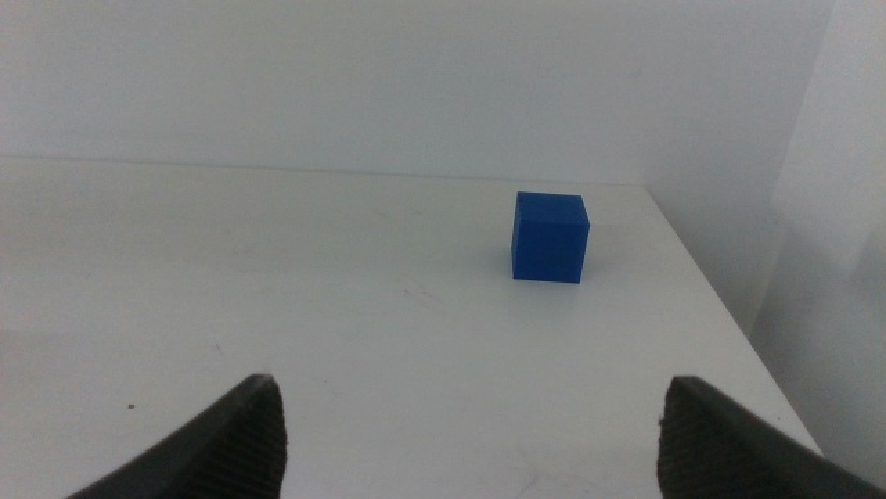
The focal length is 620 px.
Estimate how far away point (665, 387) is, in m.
0.367
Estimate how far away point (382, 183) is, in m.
0.630
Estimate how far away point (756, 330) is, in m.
0.670
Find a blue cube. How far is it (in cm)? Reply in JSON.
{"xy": [551, 223], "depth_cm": 44.6}
